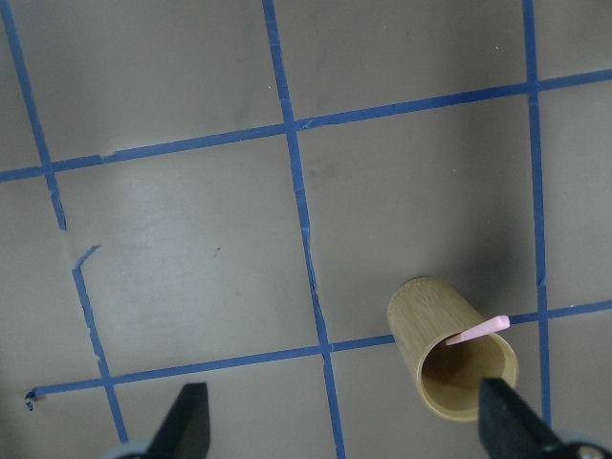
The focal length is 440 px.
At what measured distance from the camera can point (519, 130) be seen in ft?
1.425

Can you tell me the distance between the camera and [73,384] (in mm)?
496

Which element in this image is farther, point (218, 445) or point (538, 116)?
point (218, 445)

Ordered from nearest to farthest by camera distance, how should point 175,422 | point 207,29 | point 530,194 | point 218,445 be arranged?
point 175,422, point 207,29, point 530,194, point 218,445

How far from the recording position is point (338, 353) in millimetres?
487

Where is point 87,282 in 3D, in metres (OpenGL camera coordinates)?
(-0.232, -0.056, -0.469)

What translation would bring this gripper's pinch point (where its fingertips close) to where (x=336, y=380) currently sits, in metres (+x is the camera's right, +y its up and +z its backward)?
(0.019, -0.110, -0.334)

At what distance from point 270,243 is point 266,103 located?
13.9cm

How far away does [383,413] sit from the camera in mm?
503

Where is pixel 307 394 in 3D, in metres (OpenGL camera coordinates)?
(-0.001, -0.185, -0.498)

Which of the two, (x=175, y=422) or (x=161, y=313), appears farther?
(x=161, y=313)

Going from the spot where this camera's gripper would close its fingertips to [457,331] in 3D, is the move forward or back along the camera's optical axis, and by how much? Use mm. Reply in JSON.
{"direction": "forward", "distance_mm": 183}

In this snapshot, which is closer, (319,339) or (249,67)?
(249,67)

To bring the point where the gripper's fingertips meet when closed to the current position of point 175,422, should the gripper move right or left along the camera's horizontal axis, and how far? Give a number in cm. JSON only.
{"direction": "left", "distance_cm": 4.7}

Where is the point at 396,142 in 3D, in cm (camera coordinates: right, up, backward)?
(8.7, 8.5, -43.7)

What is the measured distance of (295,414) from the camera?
19.82 inches

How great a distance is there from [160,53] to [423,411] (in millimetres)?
467

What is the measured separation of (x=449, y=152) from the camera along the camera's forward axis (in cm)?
43.9

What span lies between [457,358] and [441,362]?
1.6 centimetres

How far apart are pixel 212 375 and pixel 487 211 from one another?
34.1 centimetres

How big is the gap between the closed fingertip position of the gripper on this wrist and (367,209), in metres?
0.306

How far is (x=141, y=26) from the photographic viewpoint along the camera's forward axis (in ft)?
1.353

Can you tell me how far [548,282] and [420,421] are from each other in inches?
8.21

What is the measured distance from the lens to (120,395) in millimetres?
498

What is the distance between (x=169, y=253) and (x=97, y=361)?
152 mm

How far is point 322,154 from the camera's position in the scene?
0.439m

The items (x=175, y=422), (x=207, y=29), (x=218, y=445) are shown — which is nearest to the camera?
(x=175, y=422)
